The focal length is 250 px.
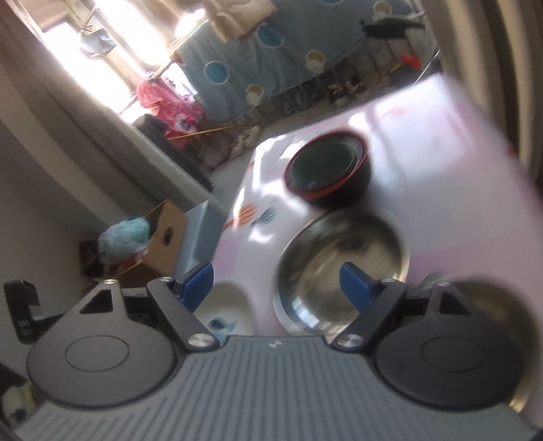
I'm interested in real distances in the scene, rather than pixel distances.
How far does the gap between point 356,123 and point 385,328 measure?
60.3cm

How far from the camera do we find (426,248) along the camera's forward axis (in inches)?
12.00

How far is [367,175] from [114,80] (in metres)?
3.197

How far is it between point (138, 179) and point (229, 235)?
117.1cm

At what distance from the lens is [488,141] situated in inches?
12.67

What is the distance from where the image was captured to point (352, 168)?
380 mm

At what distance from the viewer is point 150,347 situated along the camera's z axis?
5.0 cm

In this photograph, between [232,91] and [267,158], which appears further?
[232,91]

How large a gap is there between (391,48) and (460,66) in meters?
1.119

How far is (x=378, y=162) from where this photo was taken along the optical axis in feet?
1.516

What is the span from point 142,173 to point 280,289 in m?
1.378

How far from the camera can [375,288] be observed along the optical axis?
93 mm

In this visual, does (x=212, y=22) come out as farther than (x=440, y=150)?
Yes

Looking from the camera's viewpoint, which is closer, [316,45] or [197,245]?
[197,245]

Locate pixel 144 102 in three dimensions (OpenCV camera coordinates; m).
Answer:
(-1.603, -1.324, 2.553)

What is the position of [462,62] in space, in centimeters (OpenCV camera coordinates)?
(50.5, -40.9, 46.3)

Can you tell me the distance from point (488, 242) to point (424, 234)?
3.88 inches

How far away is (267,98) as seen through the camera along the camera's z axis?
211.4cm

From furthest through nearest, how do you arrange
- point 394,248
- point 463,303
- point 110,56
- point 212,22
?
point 110,56 → point 212,22 → point 394,248 → point 463,303

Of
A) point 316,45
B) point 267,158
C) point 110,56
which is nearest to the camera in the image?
point 267,158

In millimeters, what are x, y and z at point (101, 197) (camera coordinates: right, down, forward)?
(-1144, -97, 1370)

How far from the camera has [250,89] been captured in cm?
209.7

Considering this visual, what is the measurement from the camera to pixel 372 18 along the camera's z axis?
1.153 metres
